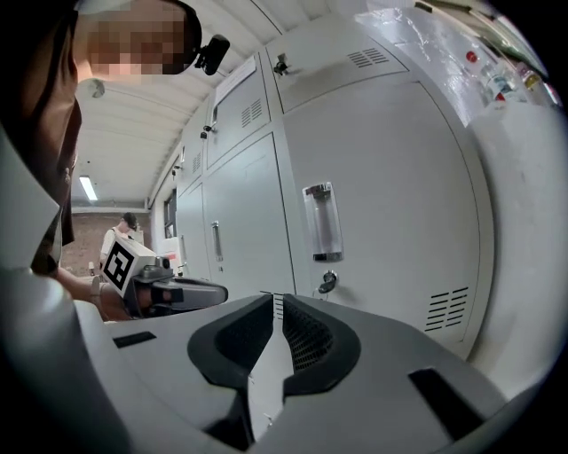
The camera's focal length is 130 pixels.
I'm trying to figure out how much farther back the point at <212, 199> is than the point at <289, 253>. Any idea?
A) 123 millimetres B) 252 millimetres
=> A
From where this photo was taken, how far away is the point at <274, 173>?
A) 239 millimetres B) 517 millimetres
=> A
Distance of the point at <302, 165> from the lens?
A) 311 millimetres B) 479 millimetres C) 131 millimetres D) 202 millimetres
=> D
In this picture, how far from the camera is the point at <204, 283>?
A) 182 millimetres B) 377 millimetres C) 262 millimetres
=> A
